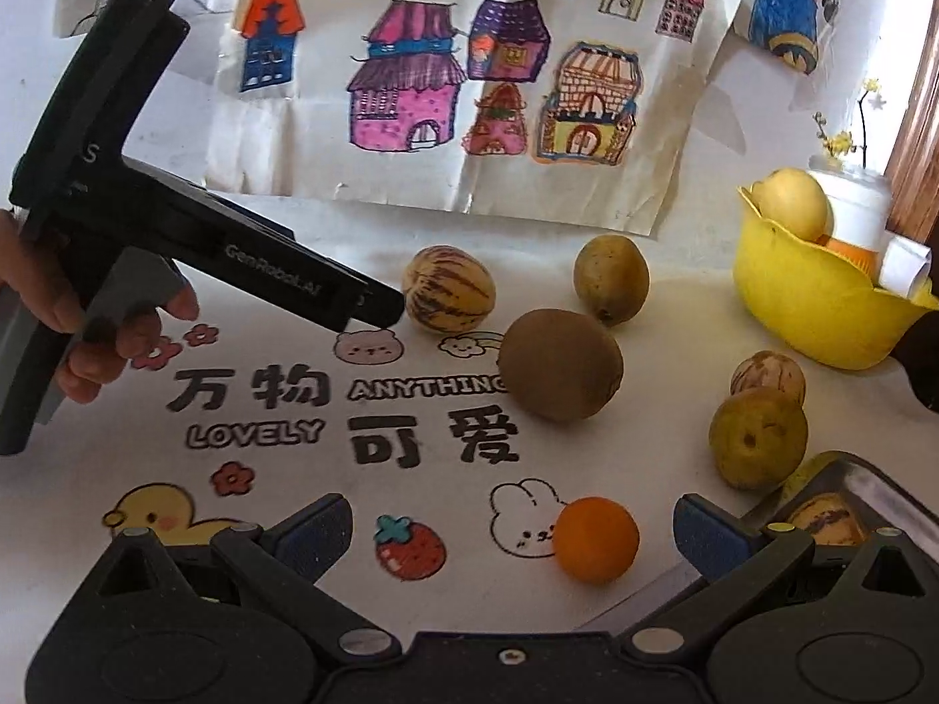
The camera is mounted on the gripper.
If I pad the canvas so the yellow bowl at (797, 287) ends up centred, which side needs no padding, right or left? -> left
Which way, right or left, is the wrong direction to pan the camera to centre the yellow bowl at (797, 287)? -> left
